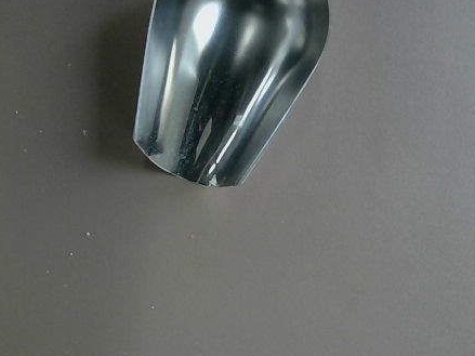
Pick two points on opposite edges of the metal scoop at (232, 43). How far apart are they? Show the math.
True size: about 9.6 cm
Edges: (150, 27), (317, 61)
Apparent size = sqrt((317 - 150)^2 + (61 - 27)^2) = 170 px
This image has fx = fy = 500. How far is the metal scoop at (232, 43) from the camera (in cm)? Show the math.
Depth = focal length * true size / apparent size = 500 * 9.6 / 170 = 28.2 cm
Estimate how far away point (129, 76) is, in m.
0.32
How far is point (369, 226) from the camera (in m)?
0.32
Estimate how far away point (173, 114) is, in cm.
29.6
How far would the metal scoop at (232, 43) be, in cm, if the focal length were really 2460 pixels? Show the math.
Depth = focal length * true size / apparent size = 2460 * 9.6 / 170 = 138.9 cm
